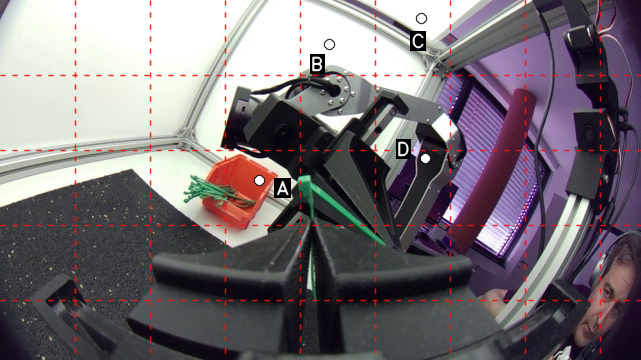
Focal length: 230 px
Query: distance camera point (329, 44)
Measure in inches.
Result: roughly 29.1 in
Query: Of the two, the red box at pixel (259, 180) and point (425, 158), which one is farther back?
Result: the red box at pixel (259, 180)
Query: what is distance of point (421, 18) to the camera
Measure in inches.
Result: roughly 21.7 in
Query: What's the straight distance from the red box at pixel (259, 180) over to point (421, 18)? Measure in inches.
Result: roughly 29.0 in
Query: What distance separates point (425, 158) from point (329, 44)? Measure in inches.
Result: roughly 22.8 in
